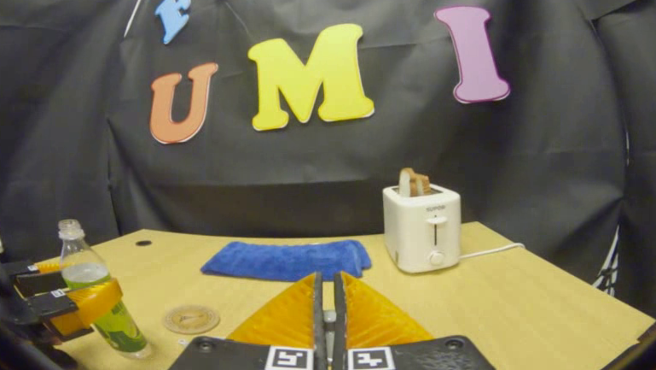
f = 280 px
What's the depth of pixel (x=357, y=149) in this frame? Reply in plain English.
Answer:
The distance between the lens and pixel (x=357, y=149) is 72.9 cm.
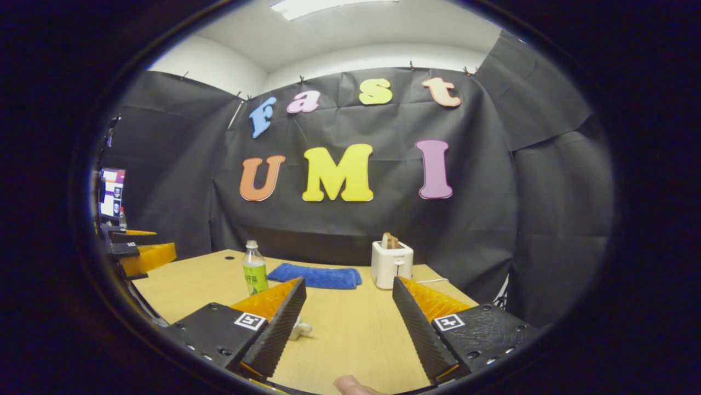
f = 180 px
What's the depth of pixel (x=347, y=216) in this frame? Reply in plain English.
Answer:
The distance between the lens and pixel (x=347, y=216) is 84.3 cm.
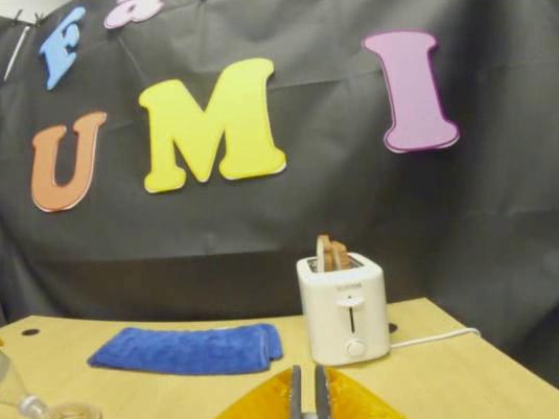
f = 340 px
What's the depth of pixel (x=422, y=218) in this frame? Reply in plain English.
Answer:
The distance between the lens and pixel (x=422, y=218) is 67.3 cm.
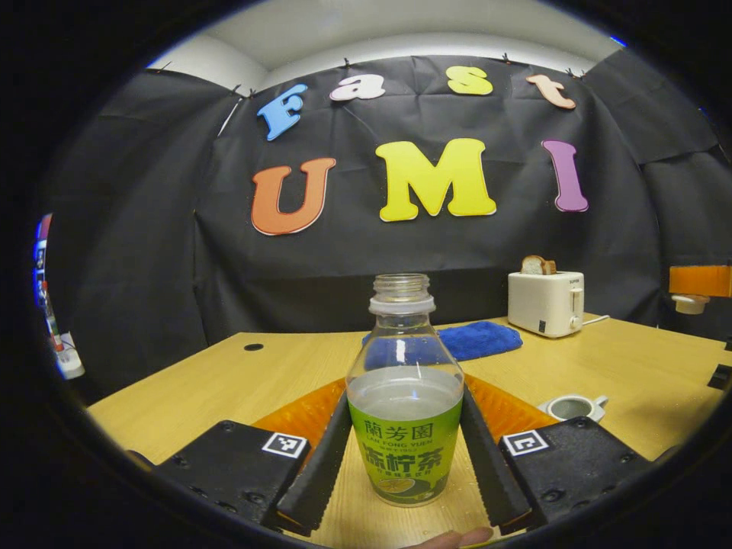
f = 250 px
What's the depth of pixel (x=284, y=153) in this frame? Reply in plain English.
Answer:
The distance between the lens and pixel (x=284, y=153) is 70.7 cm.
